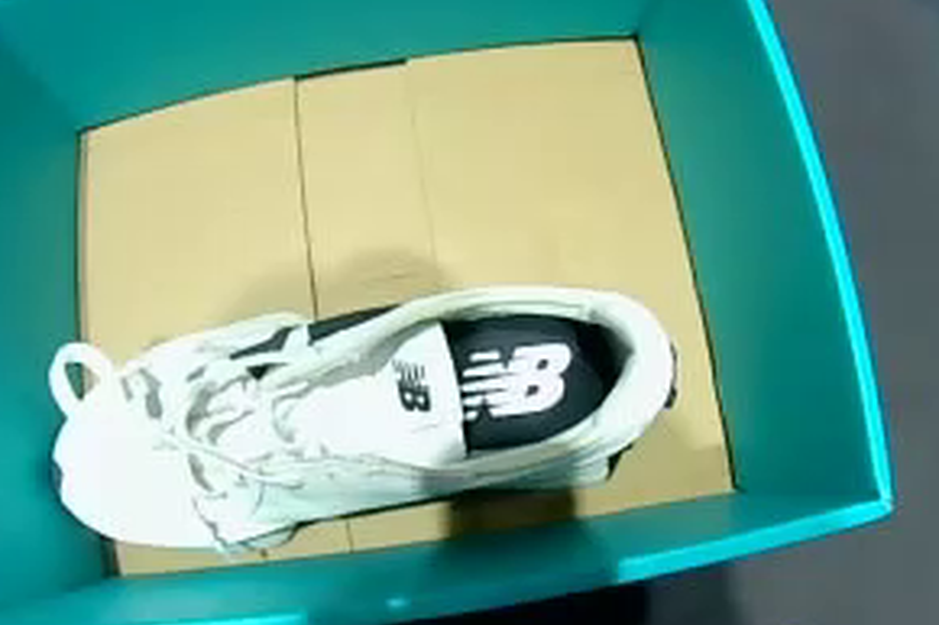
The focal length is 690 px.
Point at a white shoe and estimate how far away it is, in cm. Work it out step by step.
Location: (386, 403)
Edges: (351, 315), (380, 514)
Span in pixels = sqrt((380 - 351)^2 + (514 - 315)^2) = 201 px
Actual span: about 7.9 cm
Depth = focal length * actual span / span in pixels = 690 * 7.9 / 201 = 27.1 cm
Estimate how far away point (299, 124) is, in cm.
35.6
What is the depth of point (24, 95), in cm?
26.7
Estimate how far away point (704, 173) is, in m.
0.34
